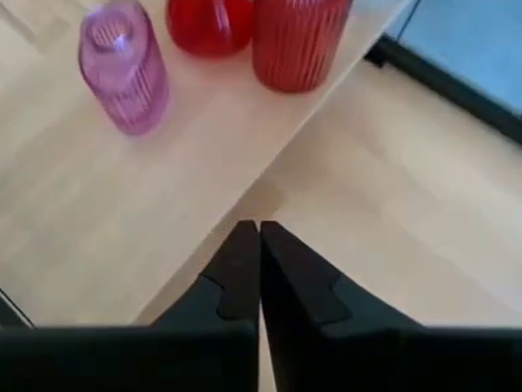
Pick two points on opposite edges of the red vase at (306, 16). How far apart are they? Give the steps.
Actual span: about 5.3 cm
Endpoints: (255, 15), (347, 17)
Span in the image = sqrt((347 - 255)^2 + (17 - 15)^2) = 92 px
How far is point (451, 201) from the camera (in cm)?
42.3
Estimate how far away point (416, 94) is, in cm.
46.3
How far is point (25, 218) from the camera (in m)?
0.29
